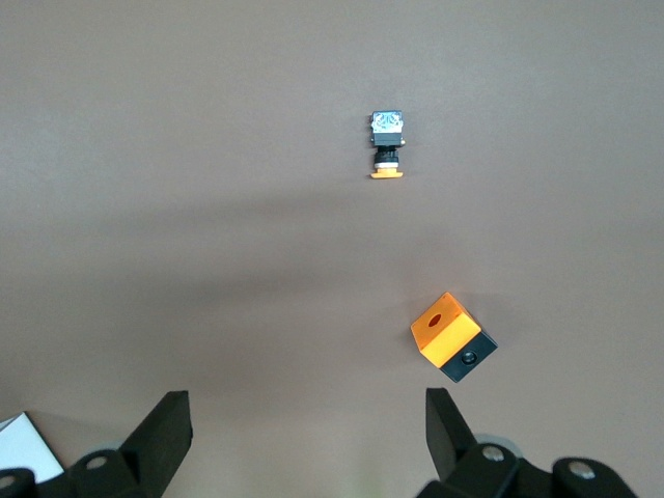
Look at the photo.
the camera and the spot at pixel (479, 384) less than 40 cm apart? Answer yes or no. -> No.
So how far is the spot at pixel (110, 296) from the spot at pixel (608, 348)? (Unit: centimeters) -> approx 70.0 cm
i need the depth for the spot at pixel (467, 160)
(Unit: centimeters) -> Somewhere near 50.1 cm.
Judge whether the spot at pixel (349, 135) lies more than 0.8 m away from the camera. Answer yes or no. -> No.
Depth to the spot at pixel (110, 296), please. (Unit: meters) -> Looks like 0.554 m.
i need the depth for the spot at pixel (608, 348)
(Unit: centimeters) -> Depth: 55.8 cm.
